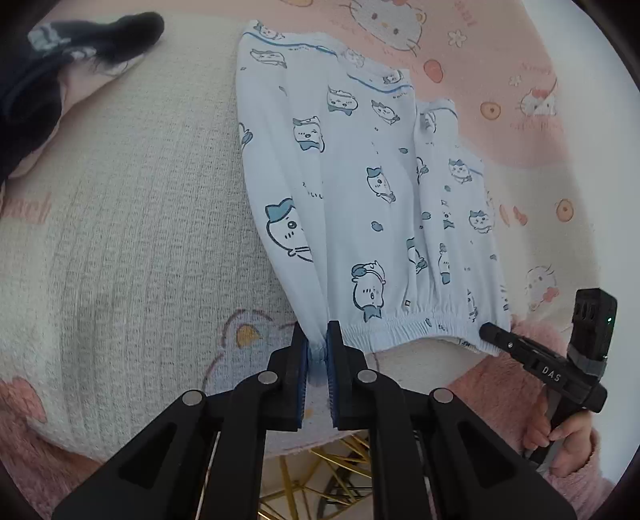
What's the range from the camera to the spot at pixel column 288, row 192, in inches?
~4.9 in.
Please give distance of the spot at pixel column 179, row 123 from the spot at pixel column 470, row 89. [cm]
~63.6 cm.
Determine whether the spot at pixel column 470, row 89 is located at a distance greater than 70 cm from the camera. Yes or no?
No.
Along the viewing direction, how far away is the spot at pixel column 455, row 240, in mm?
~204 mm.
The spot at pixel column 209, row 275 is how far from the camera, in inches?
~4.6 in.
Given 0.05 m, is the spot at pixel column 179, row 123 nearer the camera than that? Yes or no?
No.
